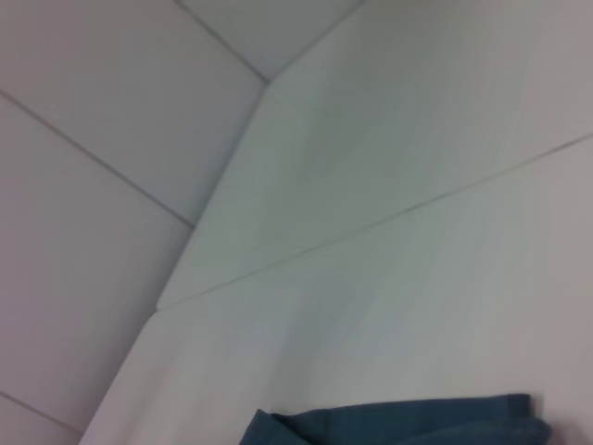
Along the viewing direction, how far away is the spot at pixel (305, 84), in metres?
About 1.017 metres.
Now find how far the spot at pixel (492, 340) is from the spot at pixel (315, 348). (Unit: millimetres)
About 183 millimetres.
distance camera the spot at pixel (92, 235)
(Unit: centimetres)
About 93.9 centimetres.
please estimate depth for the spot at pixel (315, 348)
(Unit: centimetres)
About 49.6 centimetres.
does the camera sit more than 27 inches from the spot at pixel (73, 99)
Yep.
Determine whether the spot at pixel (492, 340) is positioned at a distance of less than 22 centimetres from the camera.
Nope.
